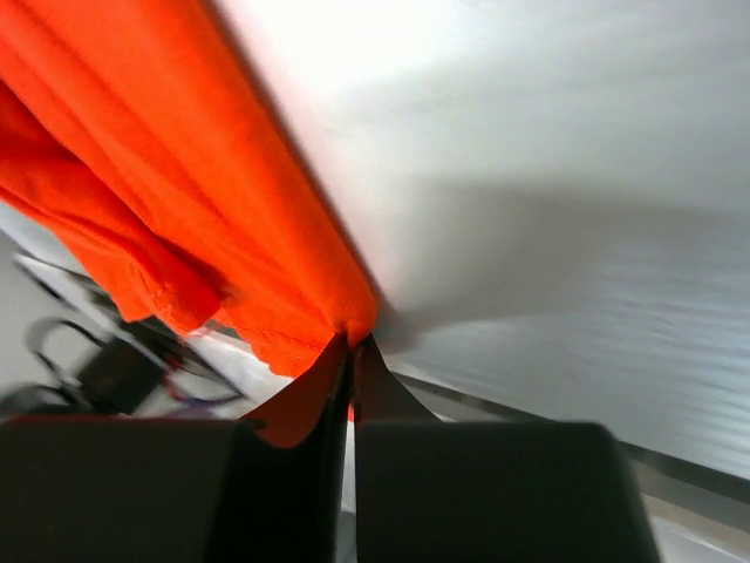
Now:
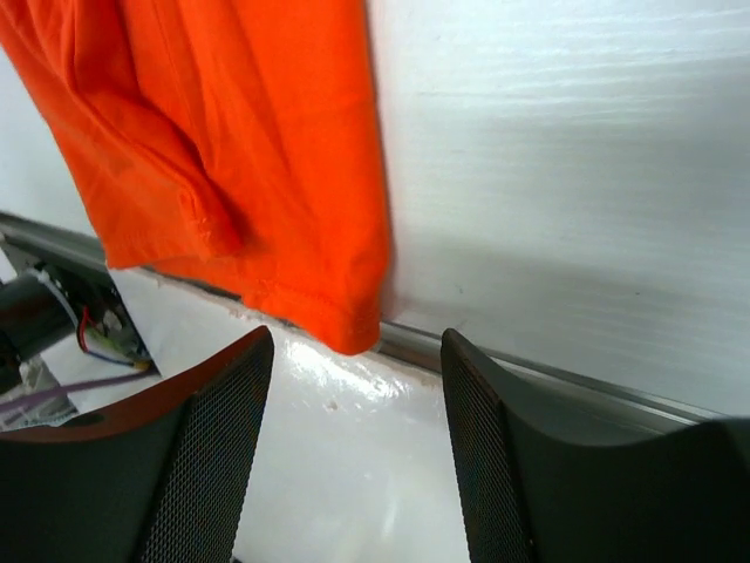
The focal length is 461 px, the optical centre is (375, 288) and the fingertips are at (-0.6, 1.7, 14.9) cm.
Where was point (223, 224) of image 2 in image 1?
[187, 286]
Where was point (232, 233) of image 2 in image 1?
[205, 290]
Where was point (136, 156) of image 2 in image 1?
[65, 229]
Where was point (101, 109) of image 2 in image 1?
[7, 184]
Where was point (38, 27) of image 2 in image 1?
out of view
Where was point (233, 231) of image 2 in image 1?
[206, 286]
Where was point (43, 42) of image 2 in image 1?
out of view
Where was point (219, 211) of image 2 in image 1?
[179, 272]
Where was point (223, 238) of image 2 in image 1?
[189, 307]
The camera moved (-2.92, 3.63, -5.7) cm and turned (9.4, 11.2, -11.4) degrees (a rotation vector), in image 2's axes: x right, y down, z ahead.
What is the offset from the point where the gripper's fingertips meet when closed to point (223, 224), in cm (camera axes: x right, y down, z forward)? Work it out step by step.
In image 1: (187, 286)
Lens distortion: small
With the camera's turn undone = (187, 286) rotated by (-9.4, -11.2, 11.4) degrees = (67, 314)
Disparity in x = 67 - 223 = -156 px
Pixels from centre = 67 - 375 = -308 px
Depth = (focal length * move right - pixels from centre * move ahead) / disparity = (461 * (-2.92) - (-308) * (-5.7)) / (-156) = (-1346.12 - 1755.6) / (-156) = -3101.72 / (-156) = 19.9 cm
Right of the camera = (x - centre x) * depth / focal length = (223 - 375) * 19.9 / 461 = -6.6 cm
Down from the camera = (y - centre y) * depth / focal length = (224 - 288) * 19.9 / 461 = -2.8 cm
From the fingertips = (right, down, depth) - fingertips = (-6.6, -2.8, 19.9) - (-0.6, 1.7, 14.9) = (-6.0, -4.5, 5.0) cm
Between the fingers? no
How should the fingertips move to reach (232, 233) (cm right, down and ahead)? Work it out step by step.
In image 1: (205, 290)
Lens distortion: small
With the camera's turn undone = (205, 290) rotated by (-9.4, -11.2, 11.4) degrees = (87, 323)
Disparity in x = 87 - 232 = -145 px
Pixels from centre = 87 - 375 = -288 px
Depth = (focal length * move right - pixels from centre * move ahead) / disparity = (461 * (-2.92) - (-288) * (-5.7)) / (-145) = (-1346.12 - 1641.6) / (-145) = -2987.72 / (-145) = 20.6 cm
Right of the camera = (x - centre x) * depth / focal length = (232 - 375) * 20.6 / 461 = -6.4 cm
Down from the camera = (y - centre y) * depth / focal length = (233 - 288) * 20.6 / 461 = -2.5 cm
From the fingertips = (right, down, depth) - fingertips = (-6.4, -2.5, 20.6) - (-0.6, 1.7, 14.9) = (-5.8, -4.2, 5.7) cm
Between the fingers? no
